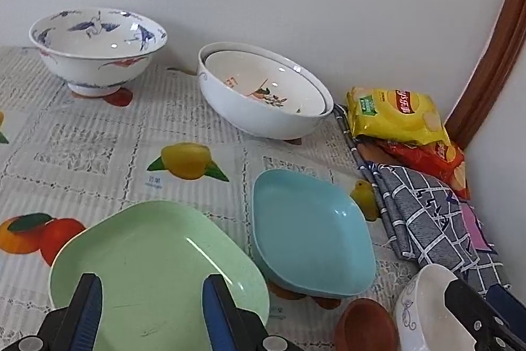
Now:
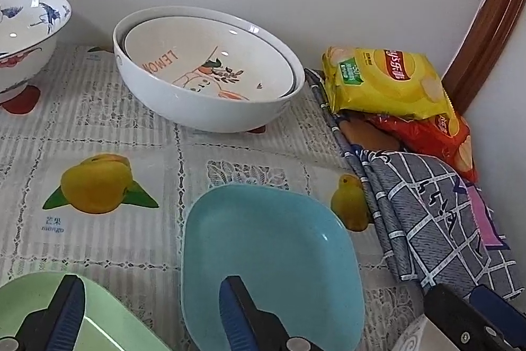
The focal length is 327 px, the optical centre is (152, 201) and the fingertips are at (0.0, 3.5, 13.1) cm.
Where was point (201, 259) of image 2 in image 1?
[259, 217]
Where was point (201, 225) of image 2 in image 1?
[260, 194]
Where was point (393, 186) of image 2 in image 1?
[396, 187]
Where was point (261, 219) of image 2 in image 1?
[300, 198]
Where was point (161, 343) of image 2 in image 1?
[246, 258]
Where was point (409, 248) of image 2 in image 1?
[408, 233]
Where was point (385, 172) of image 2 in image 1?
[390, 178]
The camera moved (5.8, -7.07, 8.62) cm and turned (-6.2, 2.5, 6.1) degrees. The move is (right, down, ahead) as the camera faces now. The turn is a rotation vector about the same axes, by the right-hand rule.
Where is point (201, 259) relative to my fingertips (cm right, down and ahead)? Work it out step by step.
Match in image 1: (259, 217)
Lens distortion: small
Without the rotation = (259, 217) rotated by (6.2, -2.5, -6.1) degrees = (243, 171)
Disparity in y = 171 − 259 = -88 px
Pixels from centre = 171 − 201 = -30 px
Depth = (focal length × move down − pixels from centre × move ahead) / disparity = (327 × (-7.07) − (-30) × 8.62) / (-88) = (-2311.89 − (-258.6)) / (-88) = -2053.29 / (-88) = 23.3 cm
Right of the camera = (x − centre x) × depth / focal length = (201 − 152) × 23.3 / 327 = 3.5 cm
Down from the camera = (y − centre y) × depth / focal length = (259 − 201) × 23.3 / 327 = 4.1 cm
From the fingertips = (right, down, depth) − fingertips = (3.5, 4.1, 23.3) − (0.0, 3.5, 13.1) = (3.5, 0.6, 10.2) cm
Between the fingers? no
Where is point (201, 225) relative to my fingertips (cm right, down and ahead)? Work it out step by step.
Match in image 1: (260, 194)
Lens distortion: small
Without the rotation = (260, 194) rotated by (6.2, -2.5, -6.1) degrees = (242, 148)
Disparity in y = 148 − 225 = -77 px
Pixels from centre = 148 − 201 = -53 px
Depth = (focal length × move down − pixels from centre × move ahead) / disparity = (327 × (-7.07) − (-53) × 8.62) / (-77) = (-2311.89 − (-456.86)) / (-77) = -1855.03 / (-77) = 24.1 cm
Right of the camera = (x − centre x) × depth / focal length = (201 − 152) × 24.1 / 327 = 3.6 cm
Down from the camera = (y − centre y) × depth / focal length = (225 − 201) × 24.1 / 327 = 1.8 cm
From the fingertips = (right, down, depth) − fingertips = (3.6, 1.8, 24.1) − (0.0, 3.5, 13.1) = (3.6, -1.7, 11.0) cm
Between the fingers? no
